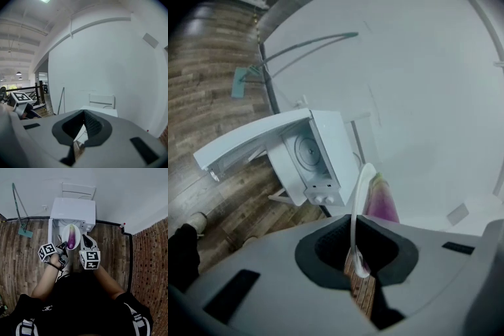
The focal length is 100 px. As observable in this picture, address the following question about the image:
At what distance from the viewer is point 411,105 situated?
1.374 ft

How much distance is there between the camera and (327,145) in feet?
1.334

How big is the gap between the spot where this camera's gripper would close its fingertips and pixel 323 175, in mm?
461

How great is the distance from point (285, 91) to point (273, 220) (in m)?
1.104

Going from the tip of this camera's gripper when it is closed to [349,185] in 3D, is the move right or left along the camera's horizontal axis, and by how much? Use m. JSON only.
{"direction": "right", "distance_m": 0.046}

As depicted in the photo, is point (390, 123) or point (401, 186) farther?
point (401, 186)

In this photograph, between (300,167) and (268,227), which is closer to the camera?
(300,167)

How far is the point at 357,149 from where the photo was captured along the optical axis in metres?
0.657

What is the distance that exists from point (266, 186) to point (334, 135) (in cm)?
71.3

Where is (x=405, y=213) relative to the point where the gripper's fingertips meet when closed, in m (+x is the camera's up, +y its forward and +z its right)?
(-0.385, 0.647, 0.621)

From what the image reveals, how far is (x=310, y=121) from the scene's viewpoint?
36.8 centimetres

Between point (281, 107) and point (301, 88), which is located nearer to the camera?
point (301, 88)

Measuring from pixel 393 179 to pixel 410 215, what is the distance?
47.1 cm

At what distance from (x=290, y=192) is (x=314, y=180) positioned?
0.459ft

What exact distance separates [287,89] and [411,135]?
3.371 feet

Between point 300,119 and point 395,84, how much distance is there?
563 mm

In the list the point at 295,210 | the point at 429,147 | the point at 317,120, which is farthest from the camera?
the point at 295,210

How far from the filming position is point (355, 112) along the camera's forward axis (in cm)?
57.5

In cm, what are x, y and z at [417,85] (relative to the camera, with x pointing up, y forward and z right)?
(48.1, 34.6, 44.7)

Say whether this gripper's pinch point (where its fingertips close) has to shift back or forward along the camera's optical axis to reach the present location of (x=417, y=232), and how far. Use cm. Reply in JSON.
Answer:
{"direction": "back", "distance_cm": 5.6}

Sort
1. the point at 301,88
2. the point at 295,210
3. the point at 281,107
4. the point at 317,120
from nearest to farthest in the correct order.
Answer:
the point at 317,120 → the point at 301,88 → the point at 281,107 → the point at 295,210

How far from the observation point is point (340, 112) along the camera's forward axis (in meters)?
0.614

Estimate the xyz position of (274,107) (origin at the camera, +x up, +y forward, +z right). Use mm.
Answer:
(583, 834, -623)

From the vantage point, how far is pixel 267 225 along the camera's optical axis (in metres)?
0.682

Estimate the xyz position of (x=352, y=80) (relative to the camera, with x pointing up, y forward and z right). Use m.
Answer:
(0.548, 0.490, 0.086)

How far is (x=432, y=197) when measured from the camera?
58.4cm

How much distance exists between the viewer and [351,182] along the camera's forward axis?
21.54 inches
